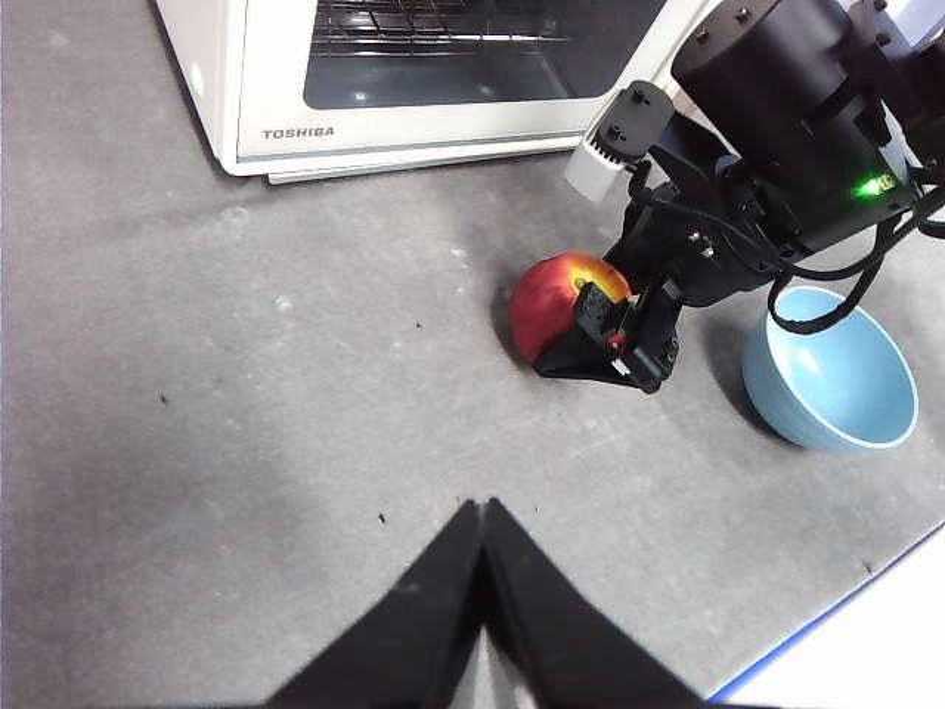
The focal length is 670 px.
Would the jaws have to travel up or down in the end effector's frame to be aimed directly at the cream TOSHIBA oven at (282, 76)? up
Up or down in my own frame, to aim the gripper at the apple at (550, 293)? down
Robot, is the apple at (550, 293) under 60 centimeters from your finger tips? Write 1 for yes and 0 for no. 1
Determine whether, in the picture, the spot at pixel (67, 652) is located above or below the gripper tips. below
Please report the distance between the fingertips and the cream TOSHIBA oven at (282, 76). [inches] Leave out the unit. 11.7
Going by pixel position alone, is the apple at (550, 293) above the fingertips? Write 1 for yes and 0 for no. 1
